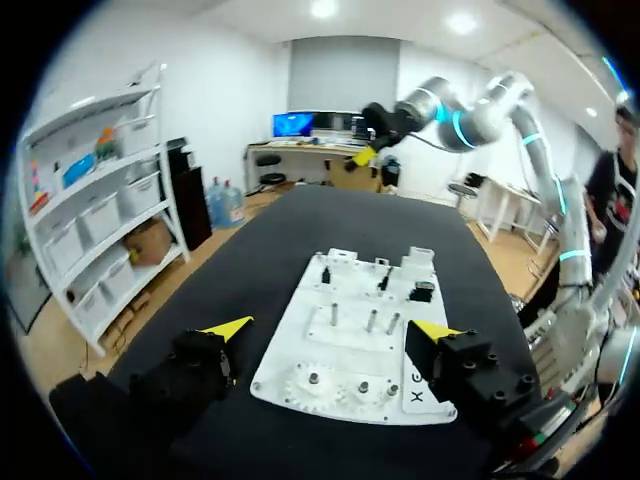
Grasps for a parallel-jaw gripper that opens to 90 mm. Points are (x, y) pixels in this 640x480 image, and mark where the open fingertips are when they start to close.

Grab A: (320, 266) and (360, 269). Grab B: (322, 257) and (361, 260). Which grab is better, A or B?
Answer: B

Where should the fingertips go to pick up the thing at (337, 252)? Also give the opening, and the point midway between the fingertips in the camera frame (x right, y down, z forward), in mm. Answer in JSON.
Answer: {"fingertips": [[322, 259], [360, 263]], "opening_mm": 74, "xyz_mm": [23, 32, 409]}

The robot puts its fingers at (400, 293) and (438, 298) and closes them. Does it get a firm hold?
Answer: Yes

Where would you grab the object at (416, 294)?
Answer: [[401, 294], [438, 298]]

